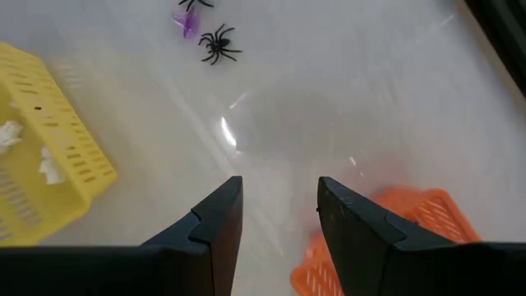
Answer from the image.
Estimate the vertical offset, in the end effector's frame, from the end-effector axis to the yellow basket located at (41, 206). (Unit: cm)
down: 8.4 centimetres
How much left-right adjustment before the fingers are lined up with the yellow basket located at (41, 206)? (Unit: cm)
left: 21.6 centimetres
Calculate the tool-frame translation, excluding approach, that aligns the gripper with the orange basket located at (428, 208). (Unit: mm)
right: 108 millimetres; down: 52 millimetres
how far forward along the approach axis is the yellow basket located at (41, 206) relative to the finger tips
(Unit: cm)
11.5 centimetres
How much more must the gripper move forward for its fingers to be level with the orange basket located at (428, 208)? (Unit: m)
0.065 metres
